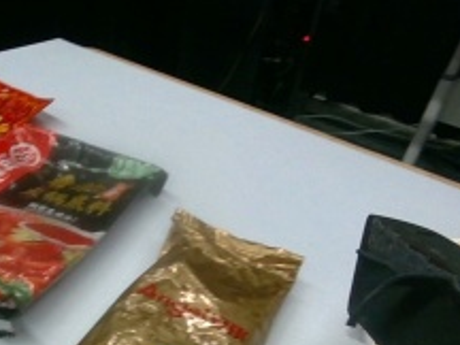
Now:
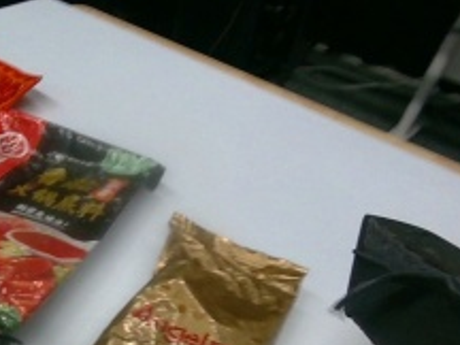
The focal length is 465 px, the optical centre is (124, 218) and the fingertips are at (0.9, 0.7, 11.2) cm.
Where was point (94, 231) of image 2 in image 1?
[101, 223]
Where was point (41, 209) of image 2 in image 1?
[51, 207]
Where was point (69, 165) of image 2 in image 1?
[77, 171]
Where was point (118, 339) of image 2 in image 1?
[123, 312]
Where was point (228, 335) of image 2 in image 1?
[229, 309]
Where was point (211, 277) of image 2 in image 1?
[212, 263]
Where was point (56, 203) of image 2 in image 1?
[65, 202]
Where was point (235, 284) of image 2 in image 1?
[235, 271]
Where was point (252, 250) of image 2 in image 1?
[251, 242]
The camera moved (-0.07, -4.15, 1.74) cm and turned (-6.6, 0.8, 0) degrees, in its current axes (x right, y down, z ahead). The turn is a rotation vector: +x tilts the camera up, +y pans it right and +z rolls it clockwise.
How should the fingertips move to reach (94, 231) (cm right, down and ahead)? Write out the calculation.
Match in image 1: (101, 223)
Lens distortion: small
Corrected for the turn = (101, 223) rotated by (6.6, -0.8, 0) degrees = (94, 169)
Shift in y = 169 - 231 = -62 px
Pixels from centre = 169 - 218 = -49 px
Depth = (focal length * move down - pixels from centre * move ahead) / shift = (465 * (-4.15) - (-49) * 1.74) / (-62) = (-1929.75 - (-85.26)) / (-62) = -1844.49 / (-62) = 29.7 cm
Right of the camera = (x - centre x) * depth / focal length = (94 - 124) * 29.7 / 465 = -1.9 cm
Down from the camera = (y - centre y) * depth / focal length = (231 - 218) * 29.7 / 465 = 0.8 cm
From the fingertips = (right, down, depth) - fingertips = (-1.9, 0.8, 29.7) - (0.9, 0.7, 11.2) = (-2.8, 0.1, 18.5) cm
Between the fingers? no
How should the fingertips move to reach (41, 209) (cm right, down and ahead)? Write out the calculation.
Match in image 1: (51, 207)
Lens distortion: small
Corrected for the turn = (51, 207) rotated by (6.6, -0.8, 0) degrees = (44, 153)
Shift in y = 153 - 209 = -56 px
Pixels from centre = 153 - 218 = -65 px
Depth = (focal length * move down - pixels from centre * move ahead) / shift = (465 * (-4.15) - (-65) * 1.74) / (-56) = (-1929.75 - (-113.1)) / (-56) = -1816.65 / (-56) = 32.4 cm
Right of the camera = (x - centre x) * depth / focal length = (41 - 124) * 32.4 / 465 = -5.8 cm
Down from the camera = (y - centre y) * depth / focal length = (209 - 218) * 32.4 / 465 = -0.6 cm
From the fingertips = (right, down, depth) - fingertips = (-5.8, -0.6, 32.4) - (0.9, 0.7, 11.2) = (-6.7, -1.3, 21.2) cm
Between the fingers? no
